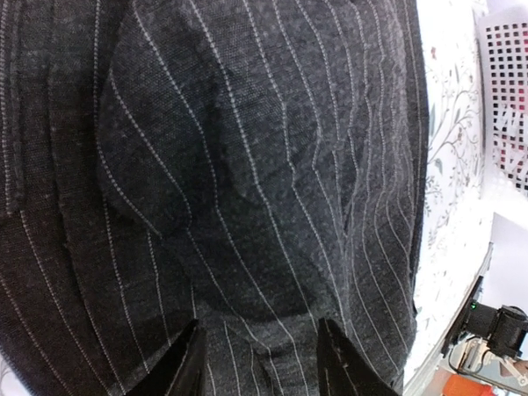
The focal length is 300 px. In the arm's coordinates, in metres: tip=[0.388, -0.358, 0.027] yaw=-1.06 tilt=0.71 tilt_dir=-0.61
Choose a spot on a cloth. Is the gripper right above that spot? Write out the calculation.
Cloth: at (205, 141)
Going straight down, the gripper lands at: (255, 327)
Gap right in the image ≈ -0.017 m
Gap up in the image ≈ 0.064 m
Image right, in the arm's axes = (cos(yaw), sin(yaw)) = (cos(-1.06), sin(-1.06)) = (0.489, -0.872)
Image up, in the arm's axes = (-sin(yaw), cos(yaw)) = (0.872, 0.489)
Move = gap right × image right + gap up × image up = -0.017 × (0.489, -0.872) + 0.064 × (0.872, 0.489) = (0.047, 0.046) m
Goal = tip + move = (0.388, -0.358) + (0.047, 0.046) = (0.435, -0.312) m
Length of the move = √(0.047² + 0.046²) = 0.066 m
Lined up (within 0.02 m)? 0.066 ≥ 0.02, so no
